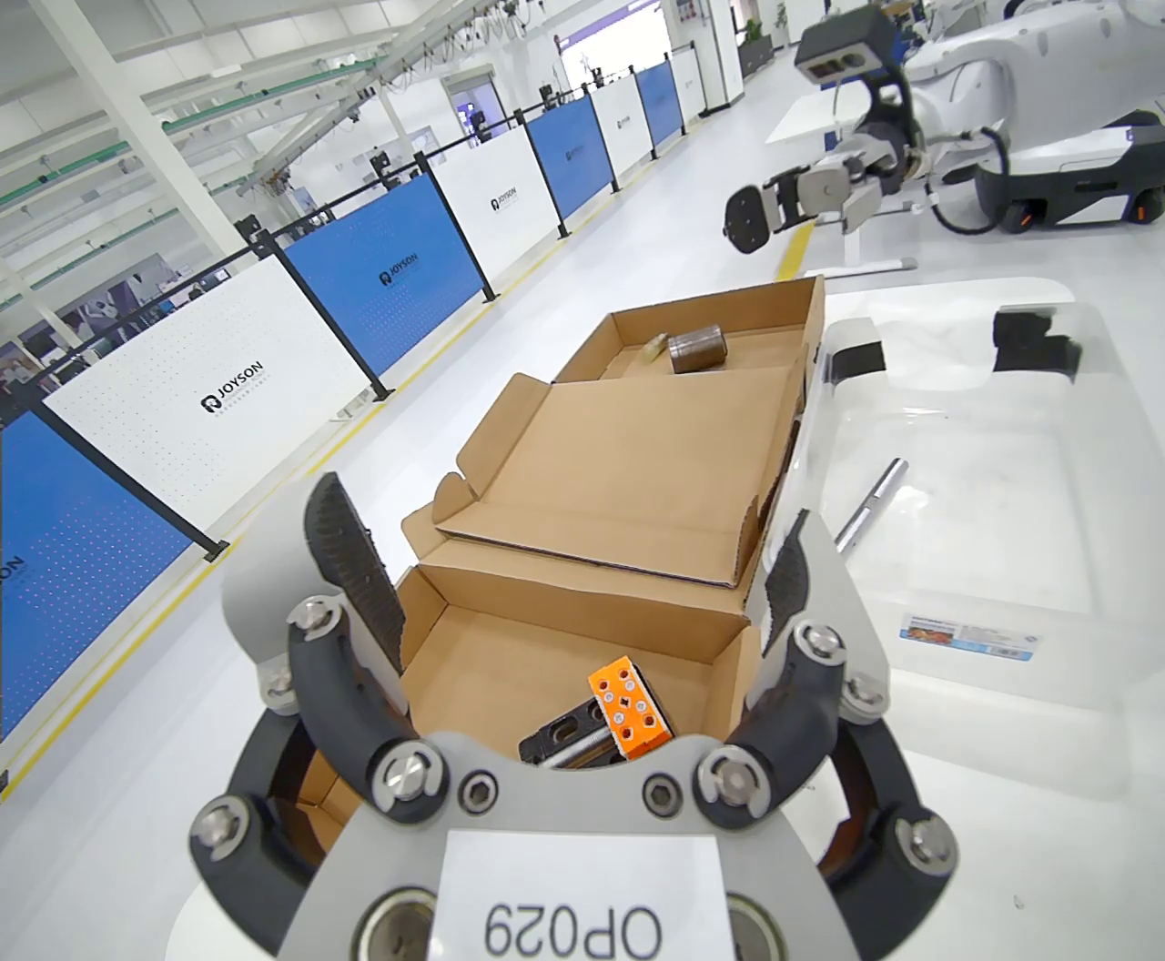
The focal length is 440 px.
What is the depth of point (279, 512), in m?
0.090
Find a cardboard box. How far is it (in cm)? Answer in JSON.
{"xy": [624, 465], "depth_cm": 44.5}
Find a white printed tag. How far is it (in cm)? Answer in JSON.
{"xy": [515, 895], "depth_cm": 5.0}
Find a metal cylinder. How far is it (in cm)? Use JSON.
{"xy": [702, 348], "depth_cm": 54.2}
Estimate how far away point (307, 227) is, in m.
2.794
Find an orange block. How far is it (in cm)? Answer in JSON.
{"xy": [637, 725], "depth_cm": 26.0}
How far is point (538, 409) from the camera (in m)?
0.576
